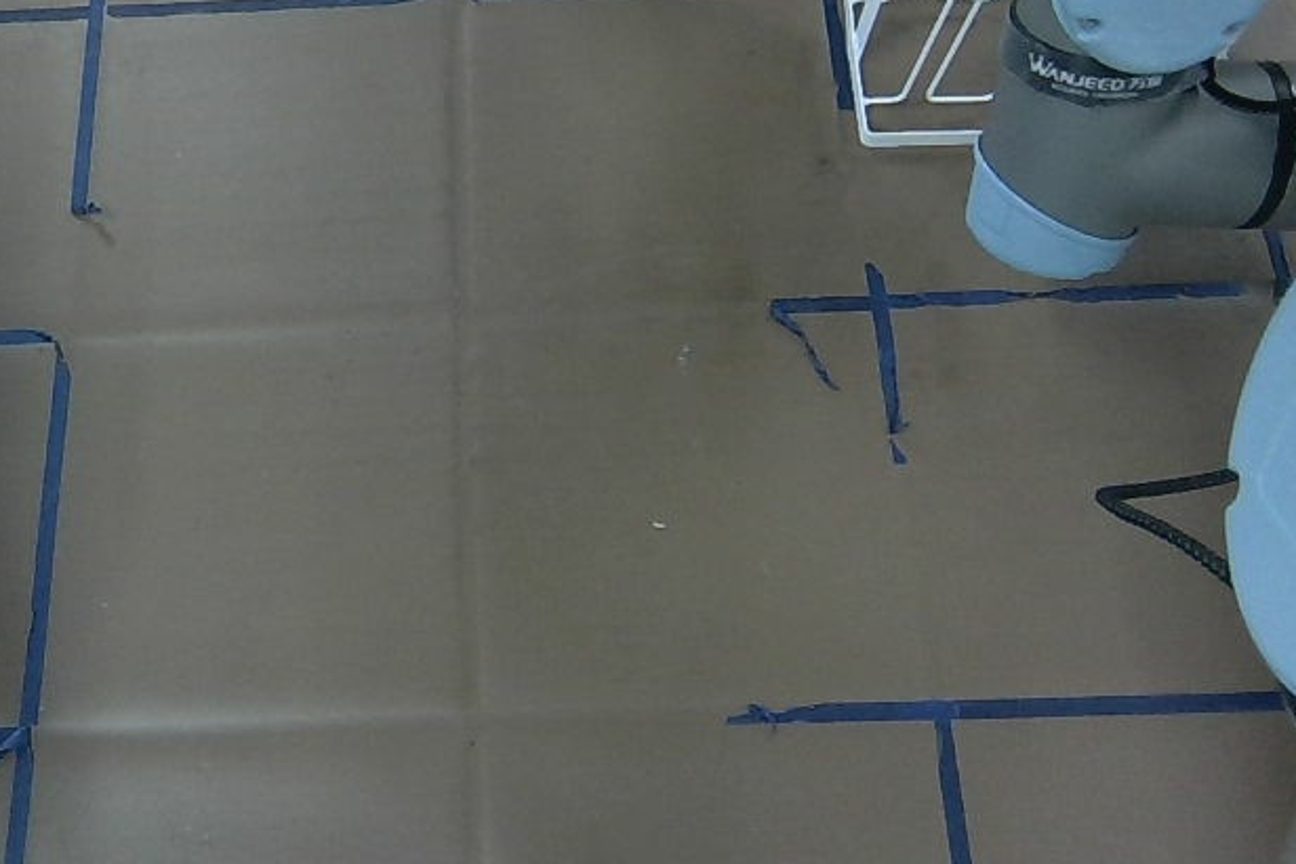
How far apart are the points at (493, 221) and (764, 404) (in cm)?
19.8
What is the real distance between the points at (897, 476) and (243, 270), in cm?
40.6
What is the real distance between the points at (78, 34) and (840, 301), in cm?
52.7
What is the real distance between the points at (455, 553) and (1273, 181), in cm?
44.1
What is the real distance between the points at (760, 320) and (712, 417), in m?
0.069
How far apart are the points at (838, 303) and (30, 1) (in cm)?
57.1
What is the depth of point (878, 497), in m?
0.827
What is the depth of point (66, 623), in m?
0.824
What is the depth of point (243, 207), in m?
0.927
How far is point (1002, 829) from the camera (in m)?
0.749
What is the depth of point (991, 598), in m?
0.800
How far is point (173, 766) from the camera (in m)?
0.787
